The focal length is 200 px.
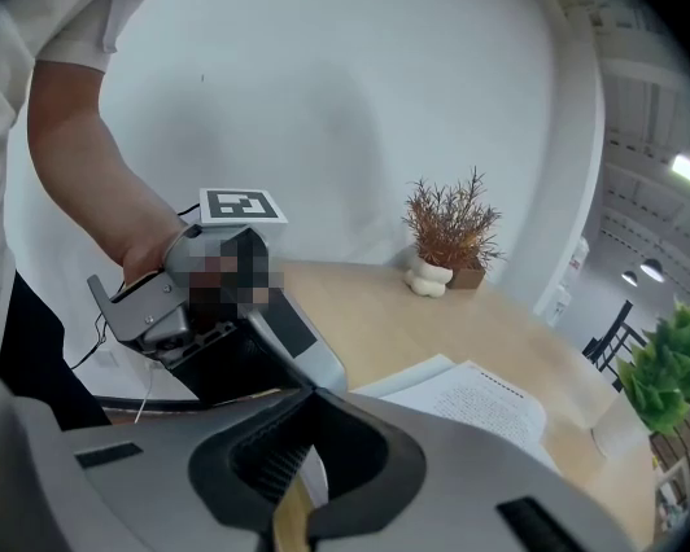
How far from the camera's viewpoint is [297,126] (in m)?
0.361

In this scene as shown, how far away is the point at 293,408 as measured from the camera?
0.081 m

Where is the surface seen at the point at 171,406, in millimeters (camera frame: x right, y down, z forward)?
(-708, 540, 520)

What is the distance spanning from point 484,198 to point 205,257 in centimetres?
93.7

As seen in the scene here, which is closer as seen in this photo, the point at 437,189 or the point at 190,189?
the point at 190,189

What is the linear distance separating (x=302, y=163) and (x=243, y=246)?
36.9 cm

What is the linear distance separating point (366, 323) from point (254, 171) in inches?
15.01

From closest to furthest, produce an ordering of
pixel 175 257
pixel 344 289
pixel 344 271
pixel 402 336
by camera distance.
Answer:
1. pixel 175 257
2. pixel 402 336
3. pixel 344 289
4. pixel 344 271

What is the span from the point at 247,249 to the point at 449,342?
1.153 ft

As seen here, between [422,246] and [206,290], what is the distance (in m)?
0.442

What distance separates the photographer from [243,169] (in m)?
0.355

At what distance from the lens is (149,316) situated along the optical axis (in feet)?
0.255

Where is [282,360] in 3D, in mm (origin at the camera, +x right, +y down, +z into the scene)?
(-35, 49, 102)

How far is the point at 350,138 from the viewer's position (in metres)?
0.418

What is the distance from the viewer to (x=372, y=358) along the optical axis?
0.813ft

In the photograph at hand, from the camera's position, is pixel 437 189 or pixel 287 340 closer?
pixel 287 340

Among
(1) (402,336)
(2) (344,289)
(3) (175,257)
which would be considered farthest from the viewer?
(2) (344,289)

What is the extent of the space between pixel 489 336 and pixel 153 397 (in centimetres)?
114.0

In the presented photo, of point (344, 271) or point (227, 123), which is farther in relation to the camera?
point (344, 271)

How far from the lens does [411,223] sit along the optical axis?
18.63 inches

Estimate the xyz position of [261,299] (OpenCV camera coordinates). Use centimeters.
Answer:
(-5.0, 1.4, 11.0)

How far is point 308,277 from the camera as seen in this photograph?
41.6 cm

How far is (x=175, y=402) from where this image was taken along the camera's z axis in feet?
1.733
